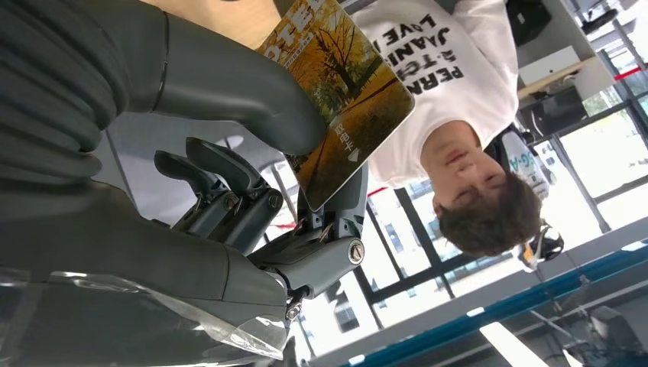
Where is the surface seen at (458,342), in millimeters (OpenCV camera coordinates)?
(1320, 1513, 3197)

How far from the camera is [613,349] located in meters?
1.476

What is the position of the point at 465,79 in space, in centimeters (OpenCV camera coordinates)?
(28.3, -21.4, 65.1)

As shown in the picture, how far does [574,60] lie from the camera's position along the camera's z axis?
186.4 centimetres

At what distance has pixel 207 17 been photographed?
0.486 metres

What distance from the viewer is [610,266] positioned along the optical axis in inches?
117.81

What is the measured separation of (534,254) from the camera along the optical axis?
5.396ft

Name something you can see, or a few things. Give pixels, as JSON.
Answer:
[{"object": "card", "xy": [344, 100]}]

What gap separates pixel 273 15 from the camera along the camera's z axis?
0.538 m

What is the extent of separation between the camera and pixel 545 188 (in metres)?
1.610

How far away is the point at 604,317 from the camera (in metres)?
1.558
